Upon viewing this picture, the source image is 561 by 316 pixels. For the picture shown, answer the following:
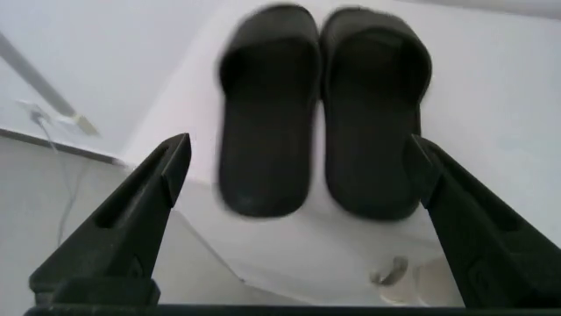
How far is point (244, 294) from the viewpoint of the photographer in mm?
887

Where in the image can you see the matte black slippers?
[328,103]

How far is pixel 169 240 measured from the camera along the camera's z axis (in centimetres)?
94.2

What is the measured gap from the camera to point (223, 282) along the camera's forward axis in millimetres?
894
